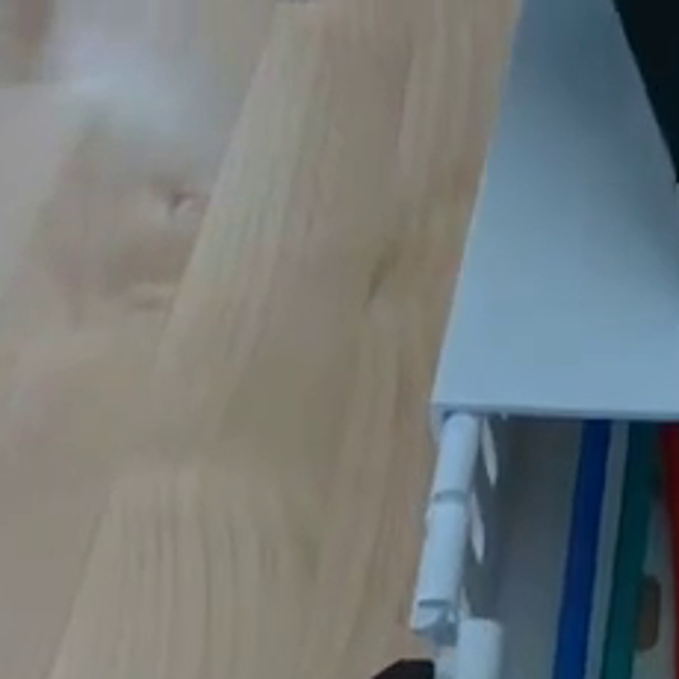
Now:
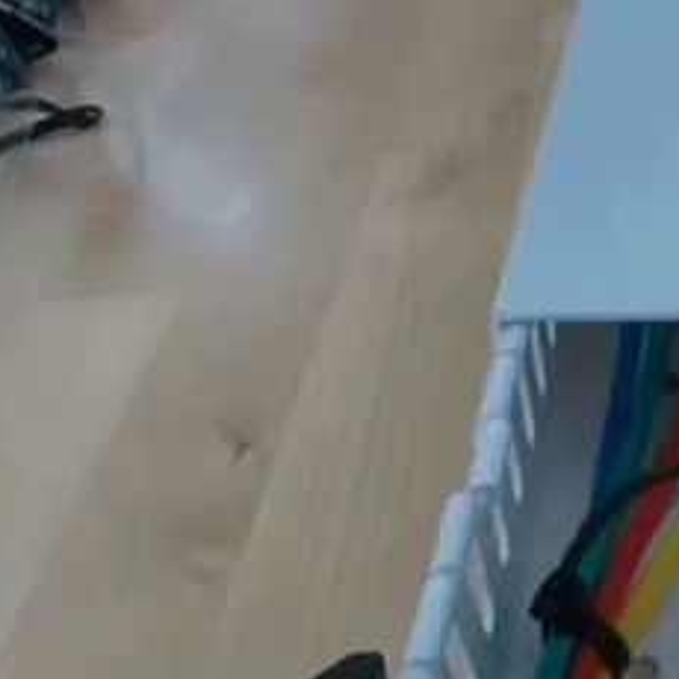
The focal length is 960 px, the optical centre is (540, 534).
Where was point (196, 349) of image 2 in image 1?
[127, 120]
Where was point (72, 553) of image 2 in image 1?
[21, 296]
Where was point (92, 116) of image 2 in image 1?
out of view
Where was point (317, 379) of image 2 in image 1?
[244, 138]
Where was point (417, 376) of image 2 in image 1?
[339, 130]
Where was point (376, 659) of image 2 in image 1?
on the gripper
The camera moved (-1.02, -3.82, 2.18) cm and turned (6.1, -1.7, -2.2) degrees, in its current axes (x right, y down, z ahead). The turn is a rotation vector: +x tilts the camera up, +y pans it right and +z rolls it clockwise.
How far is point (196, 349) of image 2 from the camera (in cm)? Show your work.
In image 1: (127, 120)
Lens distortion: small
With the camera's turn undone = (127, 120) rotated by (-6.1, 1.7, 2.2) degrees = (189, 226)
Parallax in y = 226 − 349 = -123 px
Pixels from centre = 226 − 534 = -308 px
Depth = (focal length × move down − pixels from centre × move ahead) ÷ parallax = (960 × (-3.82) − (-308) × 2.18) ÷ (-123) = (-3667.2 − (-671.44)) ÷ (-123) = -2995.76 ÷ (-123) = 24.4 cm
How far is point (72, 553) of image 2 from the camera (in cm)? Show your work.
In image 1: (21, 296)
Lens distortion: small
With the camera's turn undone = (21, 296) rotated by (-6.1, 1.7, 2.2) degrees = (75, 386)
Parallax in y = 386 − 553 = -167 px
Pixels from centre = 386 − 534 = -148 px
Depth = (focal length × move down − pixels from centre × move ahead) ÷ parallax = (960 × (-3.82) − (-148) × 2.18) ÷ (-167) = (-3667.2 − (-322.64)) ÷ (-167) = -3344.56 ÷ (-167) = 20.0 cm
